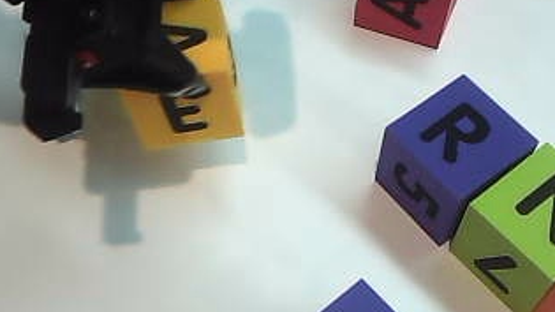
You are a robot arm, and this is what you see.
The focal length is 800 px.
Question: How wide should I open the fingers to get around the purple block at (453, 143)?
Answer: 6.8 cm

